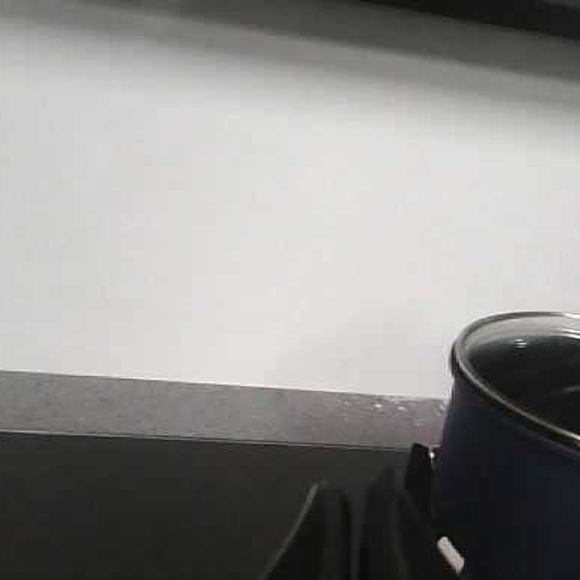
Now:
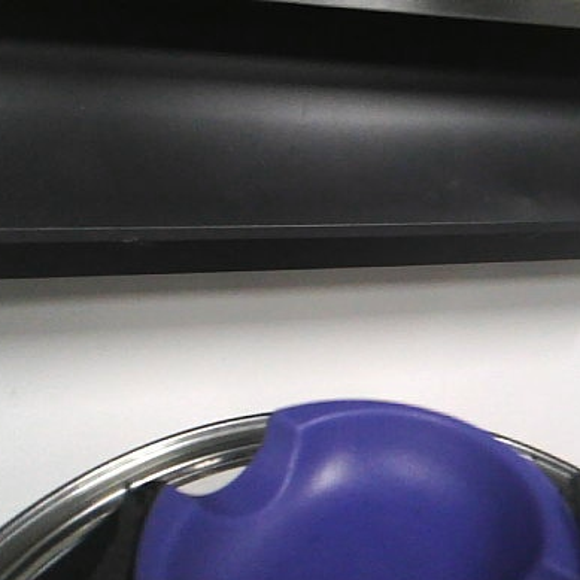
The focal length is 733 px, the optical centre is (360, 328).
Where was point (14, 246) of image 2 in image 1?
out of view
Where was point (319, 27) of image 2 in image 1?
out of view
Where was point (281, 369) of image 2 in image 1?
[480, 135]
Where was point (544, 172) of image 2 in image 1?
out of view
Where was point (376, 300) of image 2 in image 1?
[564, 94]
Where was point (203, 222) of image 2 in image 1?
out of view
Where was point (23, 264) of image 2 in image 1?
out of view
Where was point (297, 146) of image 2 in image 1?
out of view
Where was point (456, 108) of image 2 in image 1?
out of view
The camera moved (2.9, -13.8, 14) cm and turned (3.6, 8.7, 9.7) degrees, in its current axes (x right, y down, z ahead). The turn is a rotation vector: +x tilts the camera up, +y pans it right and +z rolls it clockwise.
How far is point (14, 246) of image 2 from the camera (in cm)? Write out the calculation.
In image 1: out of view, so can't triangulate
Depth ≈ 30.4 cm
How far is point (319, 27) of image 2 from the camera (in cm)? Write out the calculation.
In image 1: out of view, so can't triangulate
Depth ≈ 37.1 cm
